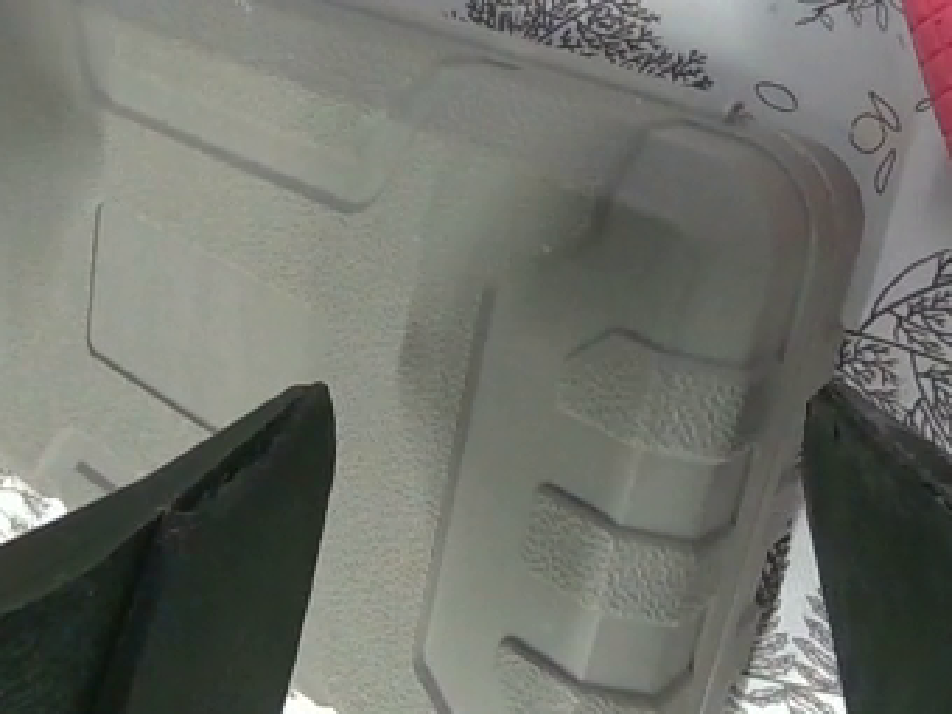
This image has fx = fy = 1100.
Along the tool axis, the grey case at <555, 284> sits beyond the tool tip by 1.4 centimetres.
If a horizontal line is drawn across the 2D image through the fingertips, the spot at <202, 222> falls above it.
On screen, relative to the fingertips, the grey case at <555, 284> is higher.
